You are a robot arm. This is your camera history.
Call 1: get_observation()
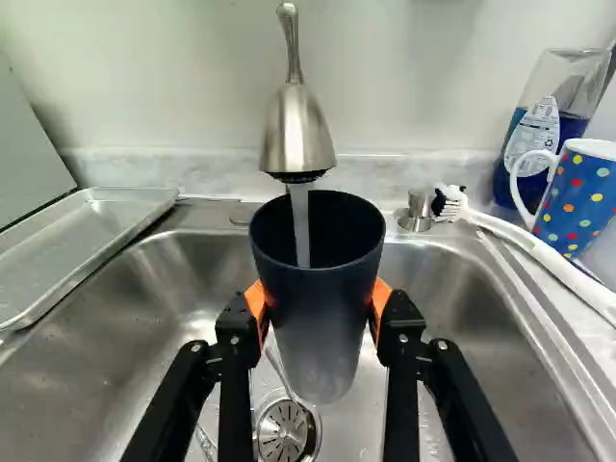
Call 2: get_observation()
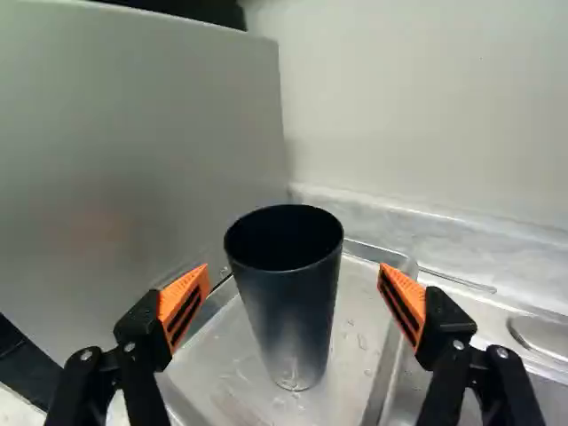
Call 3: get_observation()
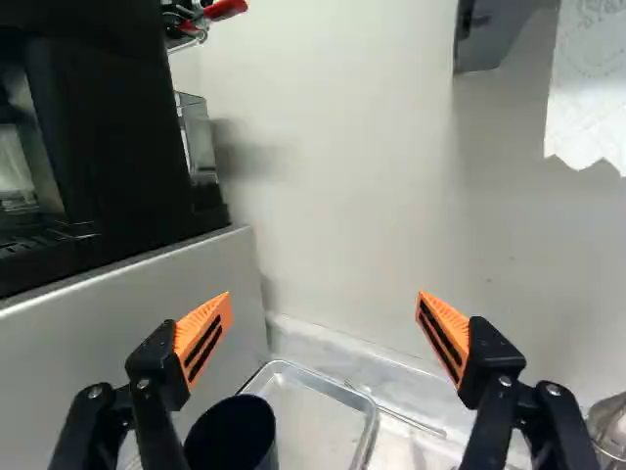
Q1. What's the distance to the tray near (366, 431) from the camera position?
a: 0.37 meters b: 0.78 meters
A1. a

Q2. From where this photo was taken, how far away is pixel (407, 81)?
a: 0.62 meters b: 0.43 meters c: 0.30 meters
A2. c

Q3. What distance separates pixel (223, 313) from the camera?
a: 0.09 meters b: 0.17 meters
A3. b

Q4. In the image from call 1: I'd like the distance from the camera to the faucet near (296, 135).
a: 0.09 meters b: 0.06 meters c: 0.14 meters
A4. c

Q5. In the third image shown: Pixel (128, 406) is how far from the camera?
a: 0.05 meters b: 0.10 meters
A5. b

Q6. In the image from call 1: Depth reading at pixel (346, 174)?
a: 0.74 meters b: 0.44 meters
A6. b

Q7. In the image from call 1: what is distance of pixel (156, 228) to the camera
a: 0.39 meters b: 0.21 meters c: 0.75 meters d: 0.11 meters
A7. a

